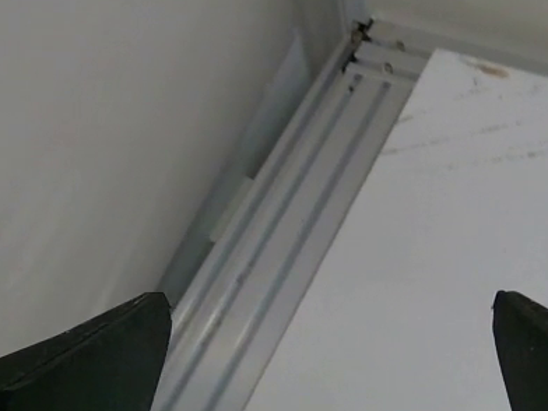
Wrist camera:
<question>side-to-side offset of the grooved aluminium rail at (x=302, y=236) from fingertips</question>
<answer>0.031 m left.</answer>
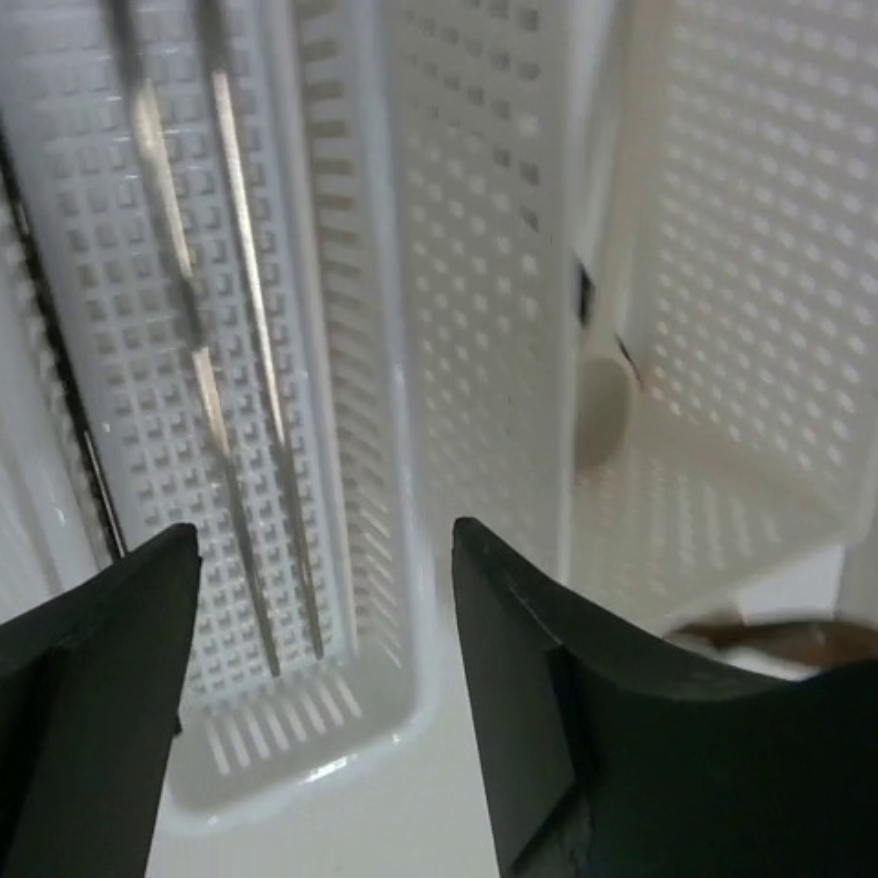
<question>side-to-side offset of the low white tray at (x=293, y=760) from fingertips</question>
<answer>0.015 m left.</answer>
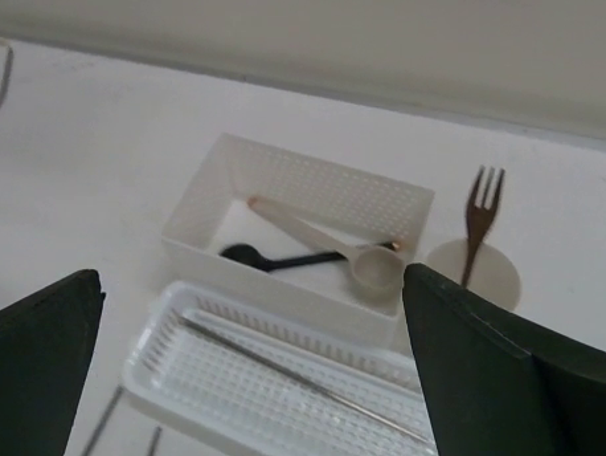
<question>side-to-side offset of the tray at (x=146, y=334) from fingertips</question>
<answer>0.099 m left.</answer>
